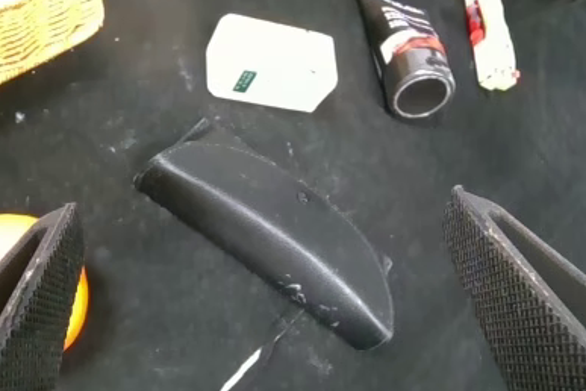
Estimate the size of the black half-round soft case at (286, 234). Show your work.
True size ~ 16.5 cm
Opposite edges: (168, 147), (392, 312)
Size in the image = sqrt((392 - 168)**2 + (312 - 147)**2) = 278 px
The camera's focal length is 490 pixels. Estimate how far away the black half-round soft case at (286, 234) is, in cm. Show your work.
Distance from the camera = focal length * true size / size in the image = 490 * 16.5 / 278 = 29.1 cm
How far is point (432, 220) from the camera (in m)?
0.372
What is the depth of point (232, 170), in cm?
28.7
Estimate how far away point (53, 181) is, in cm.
28.5
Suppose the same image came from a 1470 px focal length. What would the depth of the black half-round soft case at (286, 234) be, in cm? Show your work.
Distance from the camera = focal length * true size / size in the image = 1470 * 16.5 / 278 = 87.2 cm
